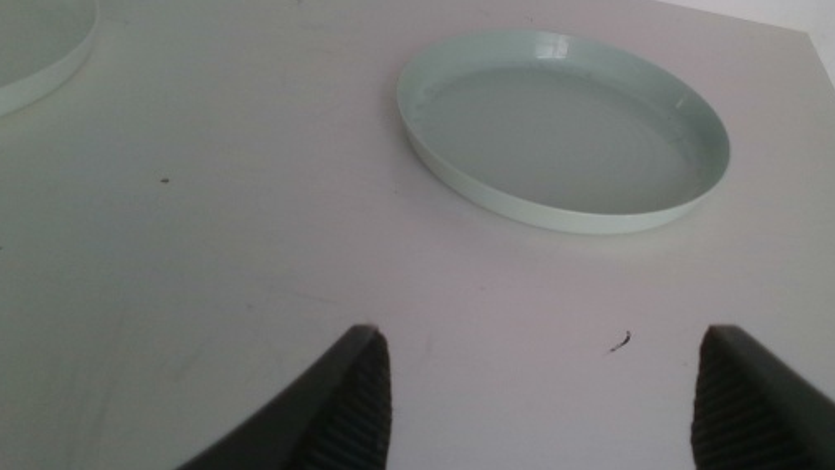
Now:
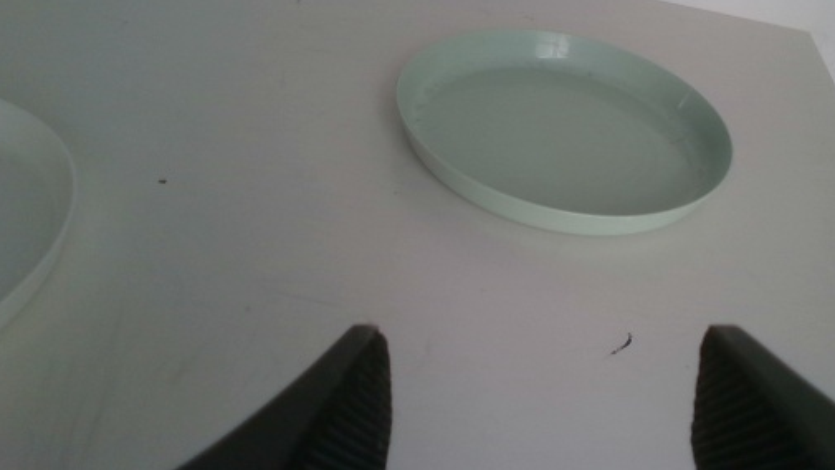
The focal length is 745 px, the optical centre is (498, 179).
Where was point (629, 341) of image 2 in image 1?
[627, 339]
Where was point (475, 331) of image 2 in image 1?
[476, 329]
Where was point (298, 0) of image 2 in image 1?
[298, 1]
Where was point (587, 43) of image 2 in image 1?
[586, 44]
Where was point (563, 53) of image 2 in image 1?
[561, 54]
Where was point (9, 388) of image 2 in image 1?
[14, 385]
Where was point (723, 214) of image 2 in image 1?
[721, 213]
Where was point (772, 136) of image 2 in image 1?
[771, 136]
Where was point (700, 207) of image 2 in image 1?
[698, 206]
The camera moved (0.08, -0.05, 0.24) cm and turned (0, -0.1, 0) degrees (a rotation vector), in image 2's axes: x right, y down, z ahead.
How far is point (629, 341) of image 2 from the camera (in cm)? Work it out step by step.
In image 1: (627, 339)
Lens distortion: small
With the camera's turn undone = (627, 339) rotated by (0, 0.1, 0) degrees = (628, 339)
Disparity in y = 339 − 341 = -2 px, too small to triangulate
Depth by eye ≈ 30.2 cm
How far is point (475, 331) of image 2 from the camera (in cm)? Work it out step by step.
In image 1: (476, 329)
Lens distortion: small
With the camera's turn undone = (476, 329) rotated by (0, 0.1, 0) degrees = (477, 329)
Disparity in x = 477 − 475 = 2 px, too small to triangulate
Depth by eye ≈ 29.3 cm
